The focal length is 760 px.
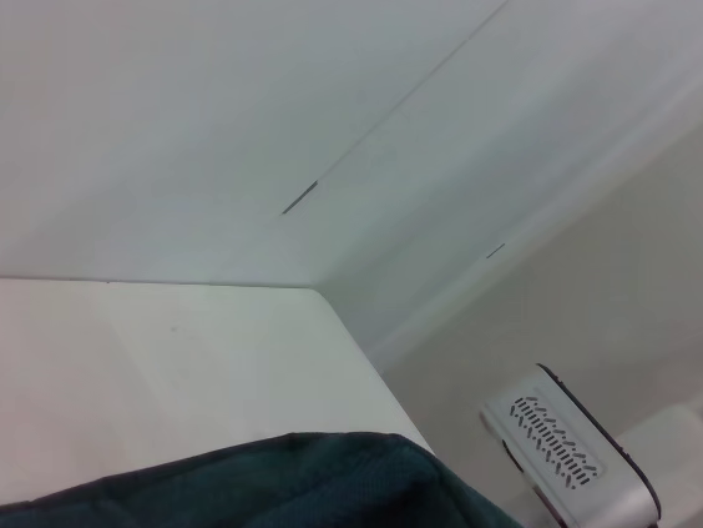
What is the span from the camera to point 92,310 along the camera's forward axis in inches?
21.87

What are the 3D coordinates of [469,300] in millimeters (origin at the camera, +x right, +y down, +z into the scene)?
(237, 73, 1532)

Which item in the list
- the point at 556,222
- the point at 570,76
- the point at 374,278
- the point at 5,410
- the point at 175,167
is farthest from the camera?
the point at 556,222

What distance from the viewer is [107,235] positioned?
533 mm

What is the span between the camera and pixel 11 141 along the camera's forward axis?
15.77 inches

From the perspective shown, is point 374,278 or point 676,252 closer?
point 374,278

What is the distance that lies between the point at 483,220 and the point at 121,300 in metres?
0.622

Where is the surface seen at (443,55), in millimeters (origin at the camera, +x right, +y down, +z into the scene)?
(71, -161, 589)

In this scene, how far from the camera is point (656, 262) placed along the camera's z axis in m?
1.469

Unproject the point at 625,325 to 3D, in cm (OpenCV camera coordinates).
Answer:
(53.3, 11.9, 149.7)

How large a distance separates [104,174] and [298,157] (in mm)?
171

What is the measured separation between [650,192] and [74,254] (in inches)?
47.69

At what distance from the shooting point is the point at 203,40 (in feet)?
1.374

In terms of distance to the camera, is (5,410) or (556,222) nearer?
(5,410)

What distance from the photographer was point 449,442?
162.5cm

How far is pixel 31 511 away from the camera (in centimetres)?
38.4

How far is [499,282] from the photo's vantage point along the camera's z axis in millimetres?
1563

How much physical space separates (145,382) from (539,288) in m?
1.124

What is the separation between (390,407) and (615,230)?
81.3cm

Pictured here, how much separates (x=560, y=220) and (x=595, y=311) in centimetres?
22.5

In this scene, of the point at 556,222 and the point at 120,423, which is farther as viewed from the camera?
the point at 556,222

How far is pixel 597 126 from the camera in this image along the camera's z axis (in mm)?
1005

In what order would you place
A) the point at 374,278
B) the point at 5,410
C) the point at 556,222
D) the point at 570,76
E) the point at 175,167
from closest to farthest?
the point at 5,410 < the point at 175,167 < the point at 570,76 < the point at 374,278 < the point at 556,222
